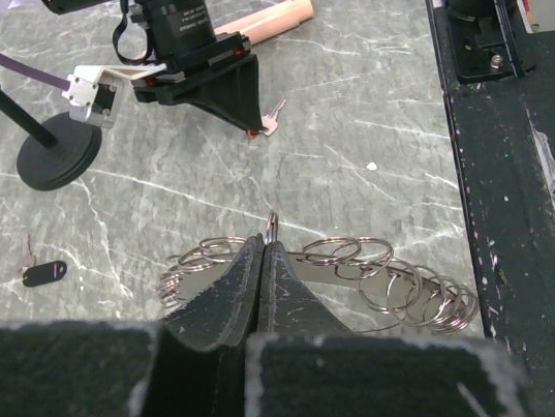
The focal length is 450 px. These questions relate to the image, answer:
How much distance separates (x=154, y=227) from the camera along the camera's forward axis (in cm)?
45.4

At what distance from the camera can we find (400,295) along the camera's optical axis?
35.1 centimetres

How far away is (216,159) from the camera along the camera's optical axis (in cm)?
47.3

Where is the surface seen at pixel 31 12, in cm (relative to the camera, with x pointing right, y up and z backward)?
(-41.8, 33.3, -75.2)

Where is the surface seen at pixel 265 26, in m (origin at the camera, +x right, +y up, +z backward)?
(-0.014, 0.216, -0.523)

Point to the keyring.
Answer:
(396,283)

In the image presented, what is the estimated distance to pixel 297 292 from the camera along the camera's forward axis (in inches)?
3.83

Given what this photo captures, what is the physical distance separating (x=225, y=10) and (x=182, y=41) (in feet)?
0.878

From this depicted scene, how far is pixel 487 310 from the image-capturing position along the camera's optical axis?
0.325 metres

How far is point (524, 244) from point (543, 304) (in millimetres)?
47

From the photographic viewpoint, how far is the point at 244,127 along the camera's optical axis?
453mm

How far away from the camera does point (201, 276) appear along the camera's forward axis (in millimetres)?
412

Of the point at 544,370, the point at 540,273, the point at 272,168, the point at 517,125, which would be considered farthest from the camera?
the point at 272,168

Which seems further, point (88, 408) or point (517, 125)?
point (517, 125)

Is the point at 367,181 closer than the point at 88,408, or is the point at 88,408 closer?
the point at 88,408

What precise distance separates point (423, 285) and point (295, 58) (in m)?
0.301

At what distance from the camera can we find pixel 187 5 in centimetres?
35.6
